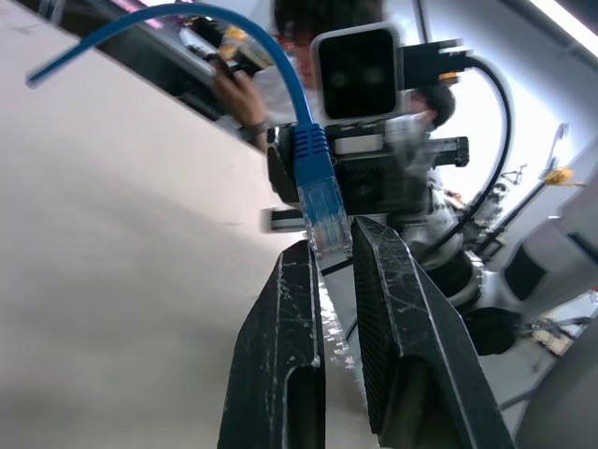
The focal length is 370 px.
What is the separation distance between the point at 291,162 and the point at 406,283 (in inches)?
2.76

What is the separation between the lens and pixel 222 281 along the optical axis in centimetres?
27.6

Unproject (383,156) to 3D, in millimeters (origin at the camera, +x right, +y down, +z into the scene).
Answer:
(36, -30, 159)

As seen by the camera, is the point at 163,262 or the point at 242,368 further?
the point at 163,262

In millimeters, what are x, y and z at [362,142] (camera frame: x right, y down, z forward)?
(28, -37, 162)

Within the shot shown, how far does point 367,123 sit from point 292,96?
0.055m

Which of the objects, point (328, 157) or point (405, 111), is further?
point (405, 111)

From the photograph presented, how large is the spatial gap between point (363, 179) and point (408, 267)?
10.0 centimetres

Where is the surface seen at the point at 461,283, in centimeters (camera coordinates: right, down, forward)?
(13.4, 4.8, 30.5)

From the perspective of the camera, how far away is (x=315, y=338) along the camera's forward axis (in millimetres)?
61

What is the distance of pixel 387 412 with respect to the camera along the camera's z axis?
0.063m

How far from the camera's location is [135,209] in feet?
0.925

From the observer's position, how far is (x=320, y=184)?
0.105m

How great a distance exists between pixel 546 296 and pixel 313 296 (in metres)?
0.310

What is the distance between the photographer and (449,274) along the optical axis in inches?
11.76

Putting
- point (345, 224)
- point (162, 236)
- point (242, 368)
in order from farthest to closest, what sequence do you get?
1. point (162, 236)
2. point (345, 224)
3. point (242, 368)

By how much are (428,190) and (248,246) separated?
0.640 feet

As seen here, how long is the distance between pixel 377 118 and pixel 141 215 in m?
0.195

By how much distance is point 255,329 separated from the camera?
6.5 centimetres

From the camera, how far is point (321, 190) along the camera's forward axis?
104 mm

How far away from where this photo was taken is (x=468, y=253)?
310 mm

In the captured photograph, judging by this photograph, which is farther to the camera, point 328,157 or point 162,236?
point 162,236

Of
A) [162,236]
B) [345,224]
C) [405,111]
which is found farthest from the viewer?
[162,236]
